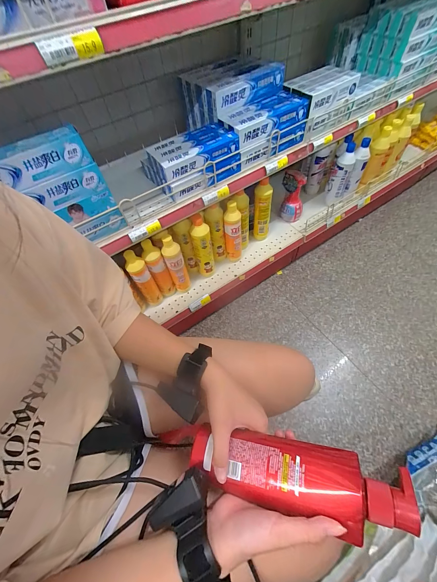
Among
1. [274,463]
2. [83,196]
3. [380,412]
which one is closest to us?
[274,463]

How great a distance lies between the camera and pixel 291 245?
938mm

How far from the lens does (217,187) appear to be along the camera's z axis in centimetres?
63.4

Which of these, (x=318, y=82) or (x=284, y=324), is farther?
(x=284, y=324)

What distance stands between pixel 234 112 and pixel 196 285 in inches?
19.99

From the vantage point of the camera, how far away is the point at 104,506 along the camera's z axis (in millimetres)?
304

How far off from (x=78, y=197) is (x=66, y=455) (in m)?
0.436

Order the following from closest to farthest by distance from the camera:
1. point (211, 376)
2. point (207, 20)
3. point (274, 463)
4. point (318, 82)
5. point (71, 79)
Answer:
point (274, 463)
point (211, 376)
point (207, 20)
point (71, 79)
point (318, 82)

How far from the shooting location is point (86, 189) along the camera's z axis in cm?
47.4

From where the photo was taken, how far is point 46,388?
0.852ft

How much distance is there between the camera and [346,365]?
855 mm

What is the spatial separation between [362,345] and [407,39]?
3.137 ft

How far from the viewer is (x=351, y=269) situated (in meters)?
1.075

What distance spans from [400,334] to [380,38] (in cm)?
99.4

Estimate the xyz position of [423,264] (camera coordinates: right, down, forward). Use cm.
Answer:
(90.3, -11.8, 106.8)

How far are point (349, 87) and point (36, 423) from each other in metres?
1.006

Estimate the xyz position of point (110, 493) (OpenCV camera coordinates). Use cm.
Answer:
(-14.2, 26.5, 31.6)

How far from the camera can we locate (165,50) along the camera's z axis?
0.660 metres

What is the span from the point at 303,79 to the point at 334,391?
0.950 meters

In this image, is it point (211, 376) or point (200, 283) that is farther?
point (200, 283)

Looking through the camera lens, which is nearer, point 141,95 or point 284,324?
point 141,95

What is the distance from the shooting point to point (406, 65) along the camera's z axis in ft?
2.494

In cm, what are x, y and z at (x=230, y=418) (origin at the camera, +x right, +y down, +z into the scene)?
(1.5, 15.9, 30.2)
